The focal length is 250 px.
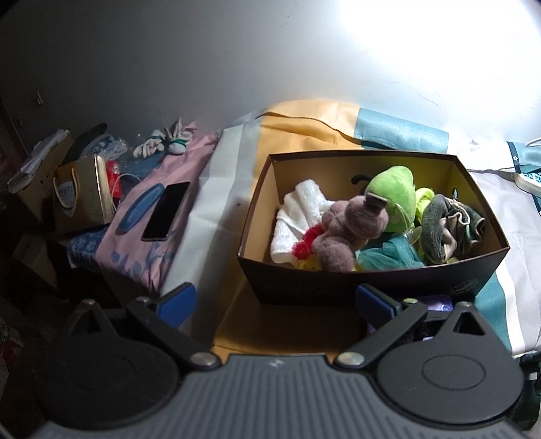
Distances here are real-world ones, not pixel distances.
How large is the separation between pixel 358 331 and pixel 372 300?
202 millimetres

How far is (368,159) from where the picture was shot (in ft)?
1.24

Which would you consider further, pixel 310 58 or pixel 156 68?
pixel 156 68

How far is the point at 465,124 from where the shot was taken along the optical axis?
46.7cm

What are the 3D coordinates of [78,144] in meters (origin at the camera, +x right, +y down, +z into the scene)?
(-0.674, -0.272, 0.614)

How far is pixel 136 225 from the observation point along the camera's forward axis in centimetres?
53.1

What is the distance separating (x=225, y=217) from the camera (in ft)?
1.48

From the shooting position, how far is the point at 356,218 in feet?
0.73

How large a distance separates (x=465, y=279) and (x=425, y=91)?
18.10 inches

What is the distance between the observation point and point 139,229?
0.52m

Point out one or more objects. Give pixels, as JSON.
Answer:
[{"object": "box", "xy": [372, 280]}]

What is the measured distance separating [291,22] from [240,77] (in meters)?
0.20

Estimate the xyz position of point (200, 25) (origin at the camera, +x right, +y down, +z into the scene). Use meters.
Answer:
(-0.205, -0.520, 0.476)

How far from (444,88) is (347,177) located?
368 mm

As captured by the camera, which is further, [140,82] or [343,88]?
[140,82]

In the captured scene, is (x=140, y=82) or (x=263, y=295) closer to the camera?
(x=263, y=295)

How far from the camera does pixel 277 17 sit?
0.43 meters

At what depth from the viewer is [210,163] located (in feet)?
1.70
